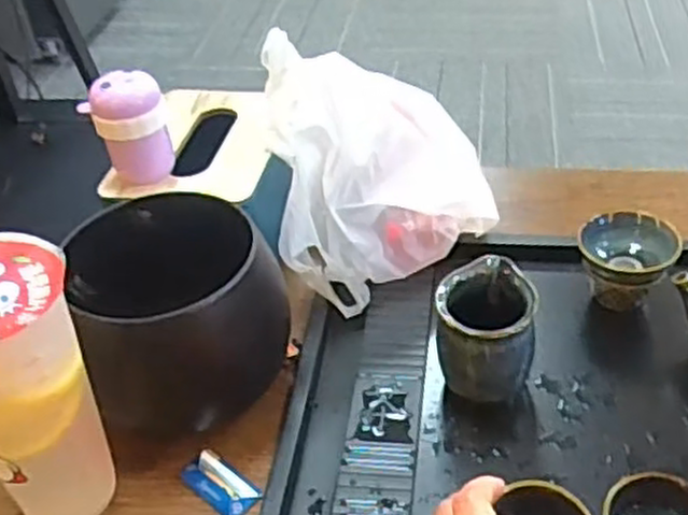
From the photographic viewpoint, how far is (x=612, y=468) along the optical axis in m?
0.537

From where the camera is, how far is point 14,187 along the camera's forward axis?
1.515 meters

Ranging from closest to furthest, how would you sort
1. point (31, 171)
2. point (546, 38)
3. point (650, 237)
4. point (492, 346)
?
point (492, 346) < point (650, 237) < point (31, 171) < point (546, 38)

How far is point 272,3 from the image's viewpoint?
111.61 inches

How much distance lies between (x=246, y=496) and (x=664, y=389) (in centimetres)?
30.7

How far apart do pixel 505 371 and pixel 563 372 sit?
64 mm

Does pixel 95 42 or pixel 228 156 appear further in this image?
pixel 95 42

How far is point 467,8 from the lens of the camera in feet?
8.694

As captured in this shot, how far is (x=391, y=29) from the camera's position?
2.532 meters

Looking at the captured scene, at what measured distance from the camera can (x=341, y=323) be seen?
25.89 inches

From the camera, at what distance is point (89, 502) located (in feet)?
1.758

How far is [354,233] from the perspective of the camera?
631 millimetres

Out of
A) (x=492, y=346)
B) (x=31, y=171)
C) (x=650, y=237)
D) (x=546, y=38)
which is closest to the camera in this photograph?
(x=492, y=346)

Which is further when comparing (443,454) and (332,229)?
(332,229)

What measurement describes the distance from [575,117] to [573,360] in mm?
1491

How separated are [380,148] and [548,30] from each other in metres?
1.985

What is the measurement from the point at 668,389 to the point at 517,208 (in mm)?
220

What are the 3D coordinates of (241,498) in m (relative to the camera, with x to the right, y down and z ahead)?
(-0.064, 0.152, 0.527)

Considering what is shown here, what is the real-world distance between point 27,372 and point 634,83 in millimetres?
2026

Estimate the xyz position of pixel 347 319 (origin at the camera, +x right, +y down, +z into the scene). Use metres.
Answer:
(0.003, 0.050, 0.659)

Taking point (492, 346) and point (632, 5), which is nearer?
point (492, 346)

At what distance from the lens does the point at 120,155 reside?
63.3cm

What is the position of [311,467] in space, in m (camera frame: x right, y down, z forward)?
(-0.022, 0.143, 0.569)
